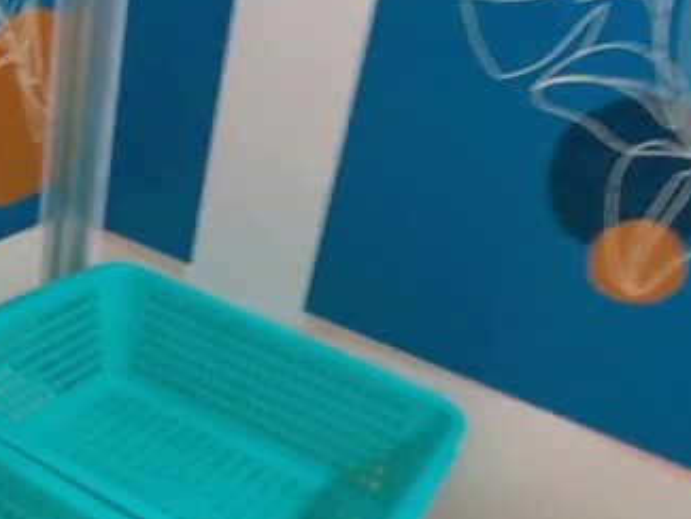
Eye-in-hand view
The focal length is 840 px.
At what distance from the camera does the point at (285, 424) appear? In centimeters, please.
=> 70.4 centimetres
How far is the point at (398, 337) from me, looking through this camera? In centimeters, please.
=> 67.3 centimetres
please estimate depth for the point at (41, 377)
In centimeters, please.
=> 67.5 centimetres
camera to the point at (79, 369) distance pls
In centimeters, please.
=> 71.8 centimetres
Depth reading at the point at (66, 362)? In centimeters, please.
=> 70.1 centimetres
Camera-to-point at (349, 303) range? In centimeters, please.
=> 68.1 centimetres
